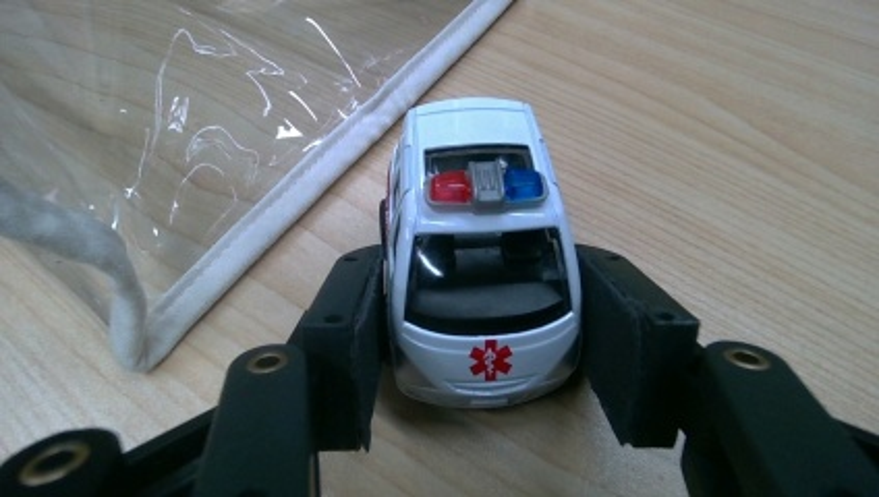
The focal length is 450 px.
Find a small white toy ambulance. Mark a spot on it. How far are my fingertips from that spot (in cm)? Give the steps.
Where the fingertips would meet: at (474, 283), depth ~ 11.2 cm
Small white toy ambulance: at (479, 257), depth ~ 8.3 cm
Forward = object depth - fingertip depth = 8.3 - 11.2 = -2.9 cm
Right of the fingertips ~ -0.1 cm
Down from the fingertips ~ -0.7 cm
Straight-line distance = sqrt(forward**2 + right**2 + down**2) = sqrt((-2.9)**2 + (-0.1)**2 + (-0.7)**2) = 3.0 cm
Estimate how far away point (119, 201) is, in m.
0.13
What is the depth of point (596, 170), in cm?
13.8
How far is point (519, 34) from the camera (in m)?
0.17
